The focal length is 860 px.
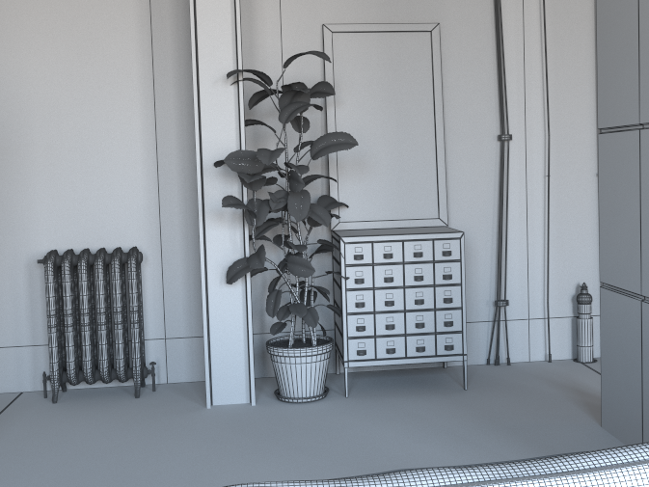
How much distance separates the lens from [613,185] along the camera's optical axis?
4305mm

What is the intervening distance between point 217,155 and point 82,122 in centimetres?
115

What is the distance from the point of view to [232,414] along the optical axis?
5184mm

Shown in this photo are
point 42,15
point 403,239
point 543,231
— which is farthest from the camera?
point 543,231

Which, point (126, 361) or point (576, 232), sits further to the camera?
point (576, 232)

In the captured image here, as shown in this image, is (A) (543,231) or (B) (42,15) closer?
(B) (42,15)

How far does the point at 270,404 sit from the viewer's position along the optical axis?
536cm

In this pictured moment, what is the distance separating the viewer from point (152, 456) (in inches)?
176

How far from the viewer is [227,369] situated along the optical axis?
212 inches

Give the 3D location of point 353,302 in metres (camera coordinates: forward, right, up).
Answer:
(5.39, 0.18, -0.37)

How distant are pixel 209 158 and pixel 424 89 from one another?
1639 millimetres

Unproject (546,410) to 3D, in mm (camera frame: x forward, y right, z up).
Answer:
(4975, 1299, -977)

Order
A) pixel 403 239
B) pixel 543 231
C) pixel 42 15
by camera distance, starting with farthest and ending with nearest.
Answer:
1. pixel 543 231
2. pixel 42 15
3. pixel 403 239

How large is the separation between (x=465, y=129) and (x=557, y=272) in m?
1.25

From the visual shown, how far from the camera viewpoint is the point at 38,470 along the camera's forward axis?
4358 millimetres

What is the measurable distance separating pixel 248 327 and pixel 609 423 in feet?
7.18

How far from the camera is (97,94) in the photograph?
581 centimetres

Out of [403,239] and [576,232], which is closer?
[403,239]

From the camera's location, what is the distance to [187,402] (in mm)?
5490

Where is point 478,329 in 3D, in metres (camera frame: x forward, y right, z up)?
(6.15, 1.12, -0.62)

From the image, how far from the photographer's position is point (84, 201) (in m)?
5.87

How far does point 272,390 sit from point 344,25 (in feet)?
8.27

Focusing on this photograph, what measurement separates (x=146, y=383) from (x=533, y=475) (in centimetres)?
482
